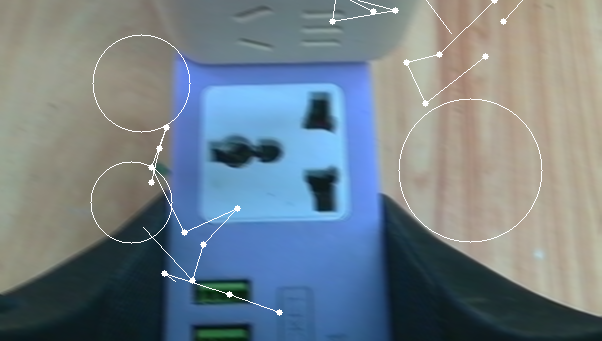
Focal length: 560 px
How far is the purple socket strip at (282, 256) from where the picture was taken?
Roughly 123 millimeters.
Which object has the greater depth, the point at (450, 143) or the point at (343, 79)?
Farther: the point at (450, 143)
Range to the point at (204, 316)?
About 120 millimeters.
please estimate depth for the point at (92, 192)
It's 169 millimeters away.
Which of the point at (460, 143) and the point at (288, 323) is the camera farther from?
The point at (460, 143) is further away.
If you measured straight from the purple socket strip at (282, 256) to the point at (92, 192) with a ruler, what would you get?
About 76 millimeters.
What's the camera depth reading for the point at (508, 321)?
Looks like 67 millimeters.
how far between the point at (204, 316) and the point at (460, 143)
About 101 millimeters.
